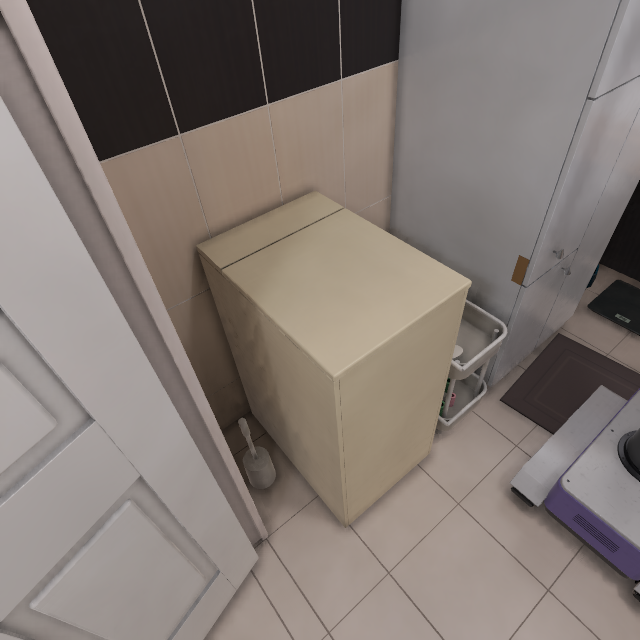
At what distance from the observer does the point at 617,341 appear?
75.54 inches

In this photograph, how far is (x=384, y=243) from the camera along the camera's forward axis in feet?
3.709

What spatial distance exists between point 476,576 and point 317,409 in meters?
0.805

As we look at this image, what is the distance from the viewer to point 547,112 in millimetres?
1032

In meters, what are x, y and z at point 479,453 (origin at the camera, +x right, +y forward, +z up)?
(0.593, 1.598, -0.497)

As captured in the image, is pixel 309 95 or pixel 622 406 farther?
pixel 622 406

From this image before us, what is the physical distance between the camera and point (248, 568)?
4.414 feet

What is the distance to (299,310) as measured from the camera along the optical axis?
97.5cm

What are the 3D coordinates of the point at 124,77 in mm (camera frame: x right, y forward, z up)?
(-401, 880, 497)

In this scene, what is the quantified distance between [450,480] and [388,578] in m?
0.396

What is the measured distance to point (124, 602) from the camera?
0.853 metres

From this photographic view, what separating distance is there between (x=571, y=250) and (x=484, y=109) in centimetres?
57.7

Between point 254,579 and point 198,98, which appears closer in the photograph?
point 198,98

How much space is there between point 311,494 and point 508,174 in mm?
1216

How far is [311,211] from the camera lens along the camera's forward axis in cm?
126.6

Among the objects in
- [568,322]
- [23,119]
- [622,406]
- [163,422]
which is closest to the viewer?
[23,119]

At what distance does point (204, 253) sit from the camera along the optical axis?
3.796ft

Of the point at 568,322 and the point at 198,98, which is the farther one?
the point at 568,322

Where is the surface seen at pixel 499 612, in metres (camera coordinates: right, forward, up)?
(0.524, 1.254, -0.854)

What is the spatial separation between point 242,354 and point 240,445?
489 mm

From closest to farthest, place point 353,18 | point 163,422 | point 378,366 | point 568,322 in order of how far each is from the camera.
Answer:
point 163,422 < point 378,366 < point 353,18 < point 568,322

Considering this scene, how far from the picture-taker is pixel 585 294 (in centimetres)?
213.9

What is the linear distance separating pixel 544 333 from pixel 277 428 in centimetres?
116.8
